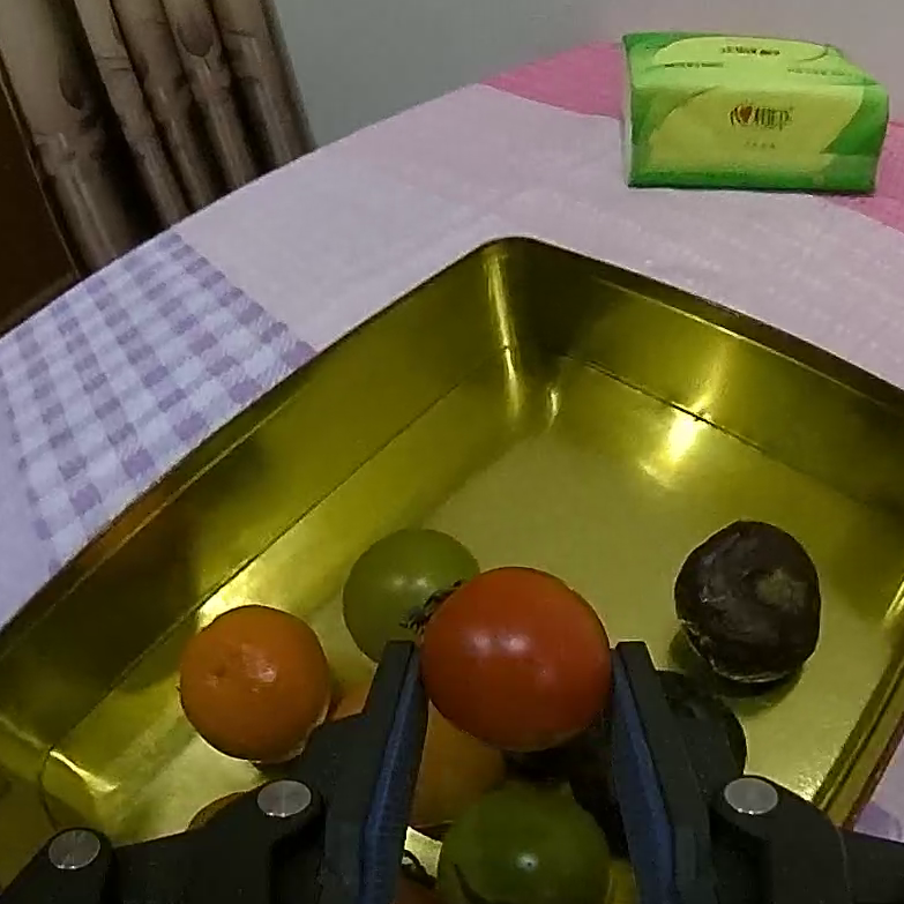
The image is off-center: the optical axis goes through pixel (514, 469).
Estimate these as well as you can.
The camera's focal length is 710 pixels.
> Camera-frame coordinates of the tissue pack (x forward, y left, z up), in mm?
298, -99, 176
